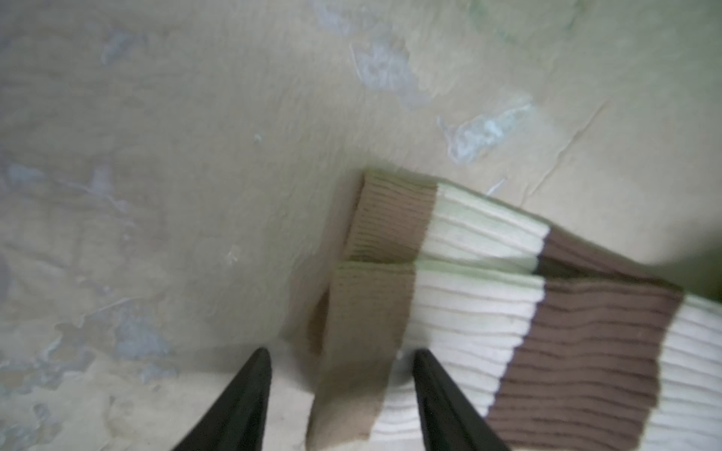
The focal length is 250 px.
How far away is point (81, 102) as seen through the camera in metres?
0.070

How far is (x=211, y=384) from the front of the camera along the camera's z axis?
9.3 cm

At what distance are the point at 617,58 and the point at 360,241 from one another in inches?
3.78

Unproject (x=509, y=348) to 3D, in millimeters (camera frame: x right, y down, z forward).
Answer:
(59, 45, 93)

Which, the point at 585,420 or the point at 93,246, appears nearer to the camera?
the point at 93,246

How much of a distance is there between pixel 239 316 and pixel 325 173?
5.5 cm

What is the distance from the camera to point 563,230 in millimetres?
89

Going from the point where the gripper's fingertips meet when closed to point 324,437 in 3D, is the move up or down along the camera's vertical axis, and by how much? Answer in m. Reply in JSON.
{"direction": "down", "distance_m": 0.018}

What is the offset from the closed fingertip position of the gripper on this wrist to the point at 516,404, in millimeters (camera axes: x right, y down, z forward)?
(64, 17, 2)

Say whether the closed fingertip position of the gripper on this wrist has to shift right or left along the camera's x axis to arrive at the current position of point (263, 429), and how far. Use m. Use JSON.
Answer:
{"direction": "left", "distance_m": 0.030}

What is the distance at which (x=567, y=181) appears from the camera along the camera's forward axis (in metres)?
0.086

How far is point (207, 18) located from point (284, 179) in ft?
0.146

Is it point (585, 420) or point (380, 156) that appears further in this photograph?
point (585, 420)

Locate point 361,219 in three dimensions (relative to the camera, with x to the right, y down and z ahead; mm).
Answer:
(4, 0, 83)

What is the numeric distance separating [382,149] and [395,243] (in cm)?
2.9

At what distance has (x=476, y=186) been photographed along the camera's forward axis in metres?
0.084

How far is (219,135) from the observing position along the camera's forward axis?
2.95 inches

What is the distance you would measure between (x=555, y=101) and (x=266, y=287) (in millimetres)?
110

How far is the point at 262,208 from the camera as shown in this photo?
0.080m

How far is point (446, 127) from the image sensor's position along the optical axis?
7.9 cm

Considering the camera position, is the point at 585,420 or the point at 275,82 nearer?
the point at 275,82

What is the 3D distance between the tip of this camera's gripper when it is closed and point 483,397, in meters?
0.052

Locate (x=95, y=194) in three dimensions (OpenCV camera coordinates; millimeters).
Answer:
(-77, -7, 76)

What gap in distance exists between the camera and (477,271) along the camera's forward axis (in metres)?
0.088

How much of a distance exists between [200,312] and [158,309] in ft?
0.045
